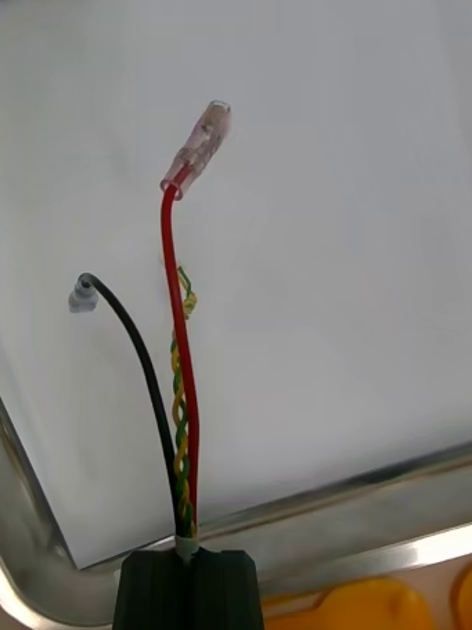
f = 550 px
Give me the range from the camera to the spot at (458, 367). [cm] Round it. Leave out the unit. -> 21
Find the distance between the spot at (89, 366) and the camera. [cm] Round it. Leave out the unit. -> 20
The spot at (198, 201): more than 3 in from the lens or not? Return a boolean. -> true
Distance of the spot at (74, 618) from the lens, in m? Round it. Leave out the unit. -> 0.20
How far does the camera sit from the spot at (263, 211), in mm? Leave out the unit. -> 190
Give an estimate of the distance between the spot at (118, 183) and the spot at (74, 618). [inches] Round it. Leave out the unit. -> 6
